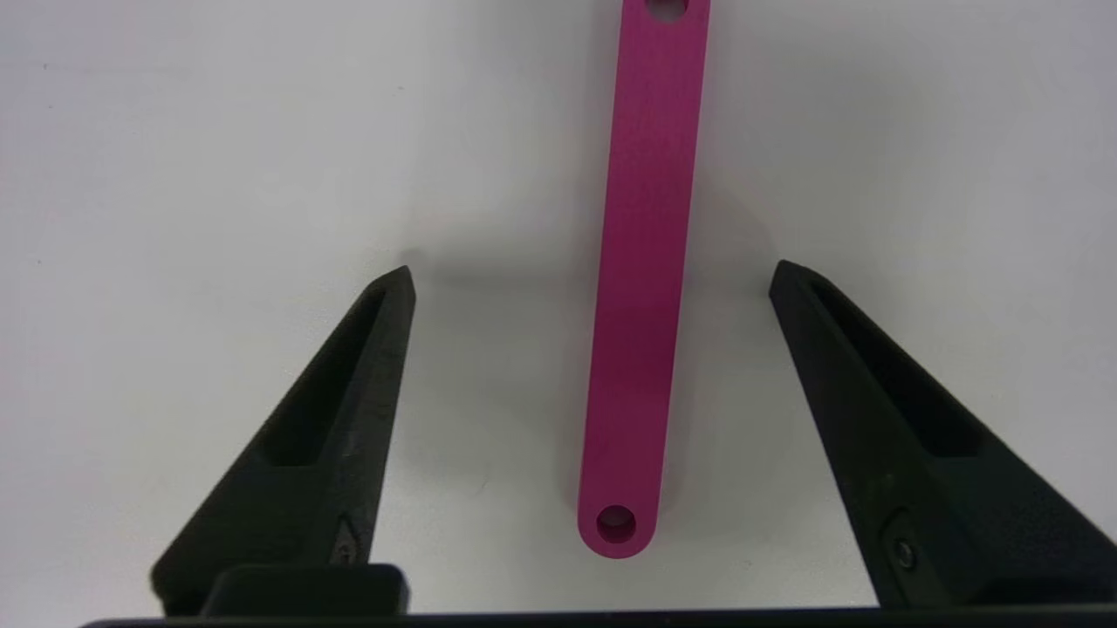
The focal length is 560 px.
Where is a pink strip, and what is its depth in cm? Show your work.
Position in the image: (661, 62)
Endpoints: (600, 273), (681, 281)
Size in pixels = sqrt((681 - 600)^2 + (281 - 273)^2) = 81 px
True size: about 1.7 cm
Depth = focal length * true size / size in pixels = 560 * 1.7 / 81 = 11.8 cm
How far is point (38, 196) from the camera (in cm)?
14.3
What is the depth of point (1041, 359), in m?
0.127
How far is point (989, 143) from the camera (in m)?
0.123
